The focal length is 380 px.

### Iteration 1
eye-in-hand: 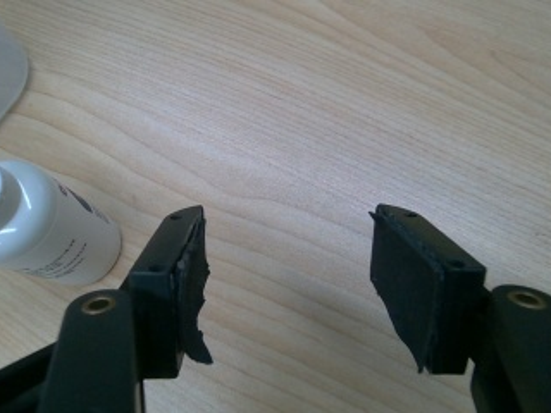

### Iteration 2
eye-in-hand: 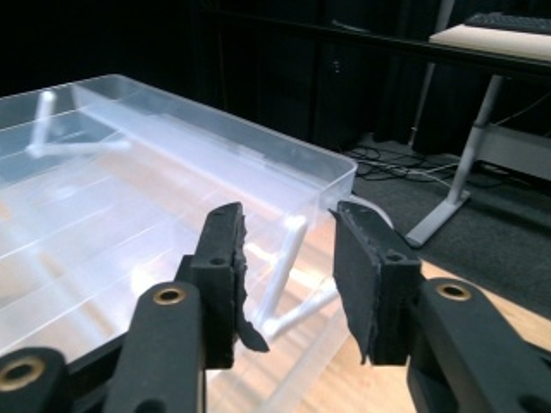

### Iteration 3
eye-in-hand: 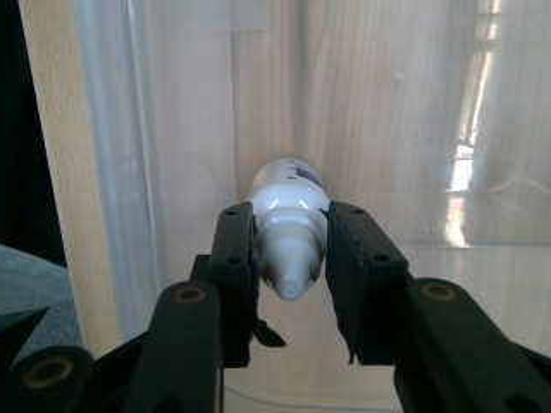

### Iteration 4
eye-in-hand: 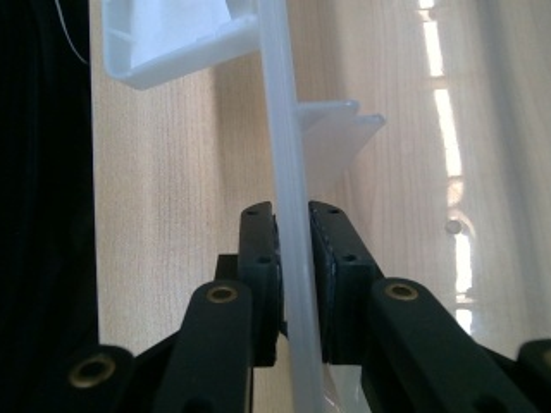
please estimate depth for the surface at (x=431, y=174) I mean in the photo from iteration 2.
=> I'd say 73.3 in.
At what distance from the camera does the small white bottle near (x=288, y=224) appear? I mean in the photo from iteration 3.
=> Approximately 3.7 in.
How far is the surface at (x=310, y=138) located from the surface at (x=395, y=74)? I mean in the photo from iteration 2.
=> Roughly 24.1 in.
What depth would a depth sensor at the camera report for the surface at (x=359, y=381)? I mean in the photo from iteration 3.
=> It's about 7.8 in away.
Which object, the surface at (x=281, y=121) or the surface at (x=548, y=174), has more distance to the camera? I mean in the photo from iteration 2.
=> The surface at (x=281, y=121) is further away.
